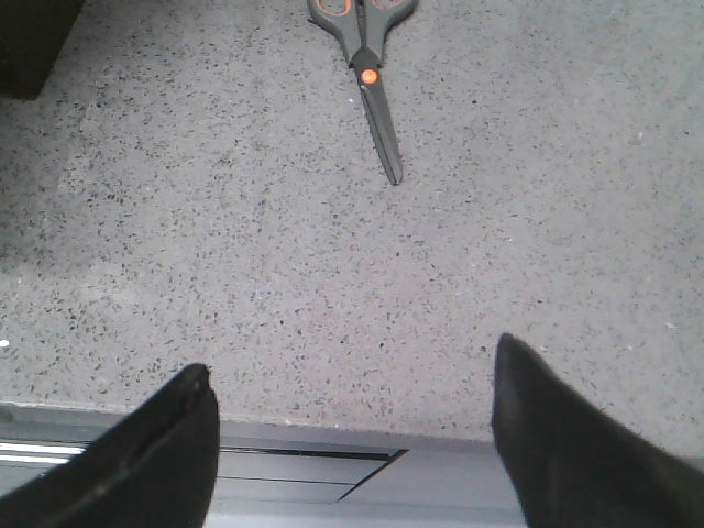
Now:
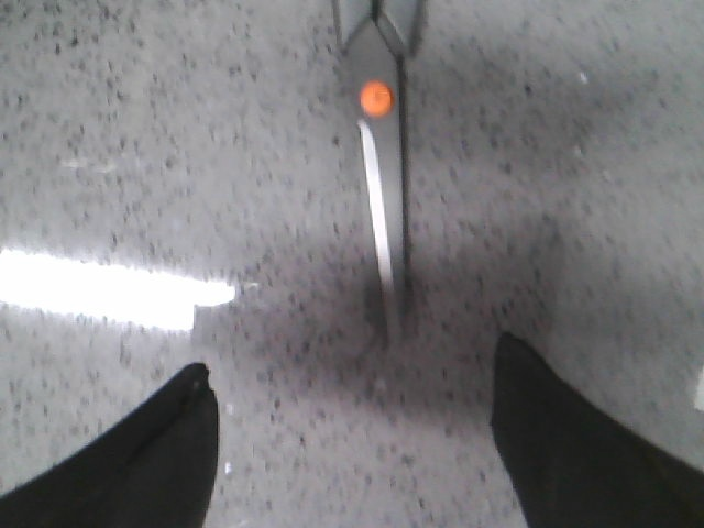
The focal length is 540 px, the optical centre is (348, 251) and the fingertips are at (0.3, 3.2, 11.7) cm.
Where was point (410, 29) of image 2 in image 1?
[381, 50]
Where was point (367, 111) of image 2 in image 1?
[364, 81]
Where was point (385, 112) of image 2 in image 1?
[375, 81]
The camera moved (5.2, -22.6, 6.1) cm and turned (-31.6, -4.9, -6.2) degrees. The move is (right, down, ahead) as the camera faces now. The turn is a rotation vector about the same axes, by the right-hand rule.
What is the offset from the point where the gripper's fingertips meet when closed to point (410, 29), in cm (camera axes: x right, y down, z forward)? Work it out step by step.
Match in image 1: (381, 50)
Lens distortion: small
Corrected for the turn = (381, 50) rotated by (31.6, 4.9, 6.2) degrees = (515, -435)
Disparity in y = -435 - 29 = -464 px
Pixels from centre = -435 - 251 = -686 px
Depth = (focal length * move down - pixels from centre * move ahead) / disparity = (540 * (-22.6) - (-686) * 6.1) / (-464) = (-12204 - (-4184.6)) / (-464) = -8019.4 / (-464) = 17.3 cm
Right of the camera = (x - centre x) * depth / focal length = (410 - 348) * 17.3 / 540 = 2.0 cm
Down from the camera = (y - centre y) * depth / focal length = (29 - 251) * 17.3 / 540 = -7.1 cm
Offset = (right, down, depth) - fingertips = (2.0, -7.1, 17.3) - (0.3, 3.2, 11.7) = (1.7, -10.3, 5.6) cm
Would the fingertips close on that exact spot? no
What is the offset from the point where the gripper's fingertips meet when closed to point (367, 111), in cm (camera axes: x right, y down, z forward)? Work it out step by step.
Match in image 1: (364, 81)
Lens distortion: small
Corrected for the turn = (364, 81) rotated by (31.6, 4.9, 6.2) degrees = (478, -368)
Disparity in y = -368 - 111 = -479 px
Pixels from centre = -368 - 251 = -619 px
Depth = (focal length * move down - pixels from centre * move ahead) / disparity = (540 * (-22.6) - (-619) * 6.1) / (-479) = (-12204 - (-3775.9)) / (-479) = -8428.1 / (-479) = 17.6 cm
Right of the camera = (x - centre x) * depth / focal length = (367 - 348) * 17.6 / 540 = 0.6 cm
Down from the camera = (y - centre y) * depth / focal length = (111 - 251) * 17.6 / 540 = -4.6 cm
Offset = (right, down, depth) - fingertips = (0.6, -4.6, 17.6) - (0.3, 3.2, 11.7) = (0.3, -7.8, 5.9) cm
Would the fingertips close on that exact spot? no
